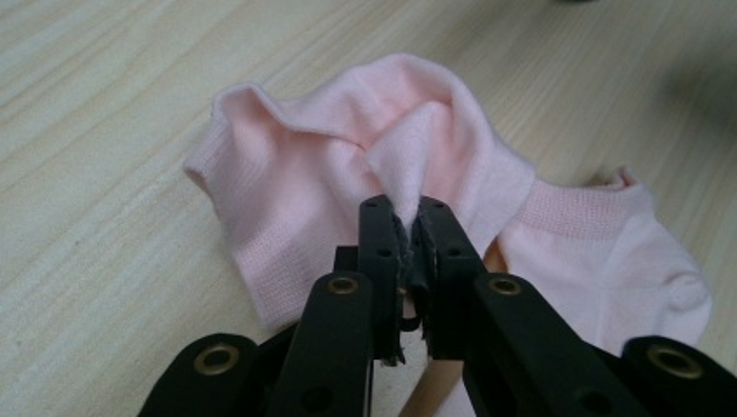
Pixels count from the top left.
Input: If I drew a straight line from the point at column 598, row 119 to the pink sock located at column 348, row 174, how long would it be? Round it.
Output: About 5 inches
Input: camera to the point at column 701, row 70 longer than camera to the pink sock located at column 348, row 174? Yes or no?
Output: Yes
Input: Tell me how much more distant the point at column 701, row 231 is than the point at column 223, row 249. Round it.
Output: About 2 inches
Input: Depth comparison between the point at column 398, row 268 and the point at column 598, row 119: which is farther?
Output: The point at column 598, row 119
